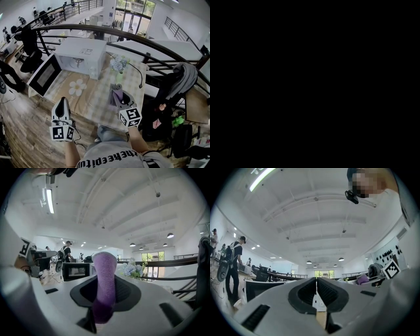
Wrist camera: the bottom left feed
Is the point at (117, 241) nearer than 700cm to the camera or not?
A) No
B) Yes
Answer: B
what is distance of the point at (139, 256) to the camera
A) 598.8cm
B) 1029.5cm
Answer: A
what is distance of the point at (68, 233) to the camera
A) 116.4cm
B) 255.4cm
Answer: B
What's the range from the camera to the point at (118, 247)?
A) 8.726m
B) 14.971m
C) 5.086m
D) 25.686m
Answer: C
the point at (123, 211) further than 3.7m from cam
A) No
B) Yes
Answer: A
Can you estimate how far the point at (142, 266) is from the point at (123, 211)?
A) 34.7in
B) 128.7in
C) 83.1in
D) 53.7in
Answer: B
